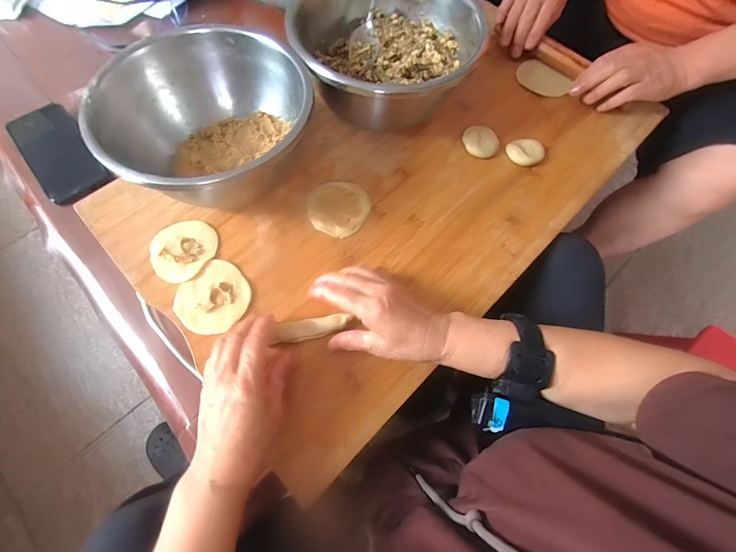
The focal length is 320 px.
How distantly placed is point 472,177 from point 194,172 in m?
0.36

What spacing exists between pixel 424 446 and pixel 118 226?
449mm

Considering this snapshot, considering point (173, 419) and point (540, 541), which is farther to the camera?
point (173, 419)

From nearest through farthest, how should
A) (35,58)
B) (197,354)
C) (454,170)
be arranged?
(197,354) < (454,170) < (35,58)

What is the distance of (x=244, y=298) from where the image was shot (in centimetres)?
36.5

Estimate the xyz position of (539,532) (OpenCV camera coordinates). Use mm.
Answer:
(103, 155, 194)

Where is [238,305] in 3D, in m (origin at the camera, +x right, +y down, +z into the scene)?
(-0.145, 0.033, 0.361)

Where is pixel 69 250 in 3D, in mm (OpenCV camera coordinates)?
(-380, -32, 411)

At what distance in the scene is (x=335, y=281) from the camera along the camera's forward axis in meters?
0.34

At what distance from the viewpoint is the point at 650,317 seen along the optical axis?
84.9 centimetres

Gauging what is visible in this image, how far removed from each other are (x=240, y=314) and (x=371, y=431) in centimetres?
18.7

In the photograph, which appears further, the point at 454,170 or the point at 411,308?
the point at 454,170

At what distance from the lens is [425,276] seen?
382 millimetres

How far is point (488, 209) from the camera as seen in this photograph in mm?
423

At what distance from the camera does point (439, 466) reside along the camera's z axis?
33.6cm

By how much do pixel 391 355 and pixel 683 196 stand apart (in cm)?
53.0

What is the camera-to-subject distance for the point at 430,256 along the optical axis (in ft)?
1.30

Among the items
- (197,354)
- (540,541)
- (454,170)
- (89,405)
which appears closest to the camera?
(540,541)

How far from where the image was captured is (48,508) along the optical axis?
65.8 cm

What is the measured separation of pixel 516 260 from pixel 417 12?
1.303ft

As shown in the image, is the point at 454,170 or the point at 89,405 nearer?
the point at 454,170

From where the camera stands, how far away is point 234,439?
10.04 inches

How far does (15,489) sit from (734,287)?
177.6cm
